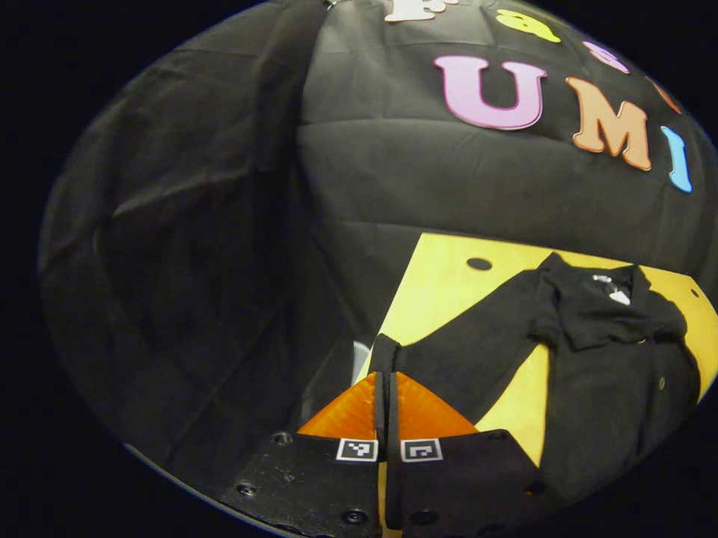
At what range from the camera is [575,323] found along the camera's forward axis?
0.715 feet

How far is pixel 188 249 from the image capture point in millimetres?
324

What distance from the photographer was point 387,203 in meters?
0.630

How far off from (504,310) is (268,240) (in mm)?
528

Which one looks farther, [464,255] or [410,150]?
[410,150]

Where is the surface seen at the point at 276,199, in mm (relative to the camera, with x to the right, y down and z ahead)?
(-219, -202, 568)

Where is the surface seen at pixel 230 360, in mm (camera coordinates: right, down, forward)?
(-274, 211, 407)

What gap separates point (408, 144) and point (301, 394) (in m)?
0.868

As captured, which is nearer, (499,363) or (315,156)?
(499,363)

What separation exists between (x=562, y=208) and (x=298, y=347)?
0.895 m

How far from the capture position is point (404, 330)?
283 millimetres

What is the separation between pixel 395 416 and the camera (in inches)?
3.39

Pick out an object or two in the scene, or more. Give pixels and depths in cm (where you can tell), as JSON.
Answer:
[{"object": "black button-up garment", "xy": [613, 373]}, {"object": "yellow wooden table", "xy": [449, 283], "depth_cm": 37.1}]

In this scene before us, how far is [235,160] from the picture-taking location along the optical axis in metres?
0.390

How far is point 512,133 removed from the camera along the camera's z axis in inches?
15.86

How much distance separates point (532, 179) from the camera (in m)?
0.446

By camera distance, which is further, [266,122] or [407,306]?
[266,122]

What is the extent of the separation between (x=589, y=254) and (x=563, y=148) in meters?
0.373
